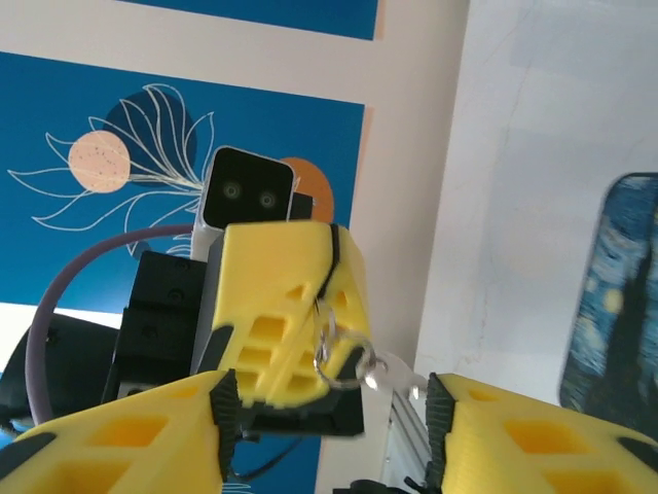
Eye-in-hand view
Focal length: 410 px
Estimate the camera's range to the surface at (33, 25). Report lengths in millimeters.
Roughly 639 mm.

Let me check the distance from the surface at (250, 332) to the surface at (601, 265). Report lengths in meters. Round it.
Around 0.18 m.

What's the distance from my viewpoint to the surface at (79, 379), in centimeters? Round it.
I'd estimate 20 cm.

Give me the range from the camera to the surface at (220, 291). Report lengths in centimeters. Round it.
Around 11 cm.

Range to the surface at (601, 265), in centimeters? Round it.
Somewhere near 20 cm.

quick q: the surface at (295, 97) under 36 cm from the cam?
nope

